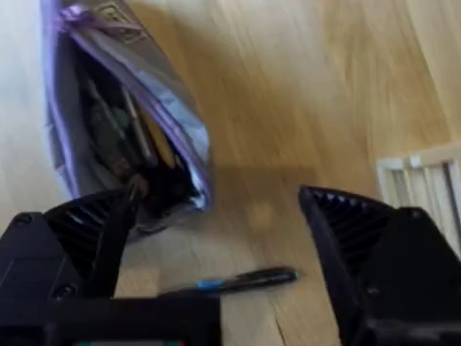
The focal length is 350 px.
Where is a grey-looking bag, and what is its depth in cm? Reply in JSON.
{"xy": [138, 158], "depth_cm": 29.4}
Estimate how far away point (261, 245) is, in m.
0.331
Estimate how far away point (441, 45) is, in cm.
35.5
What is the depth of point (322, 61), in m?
0.343
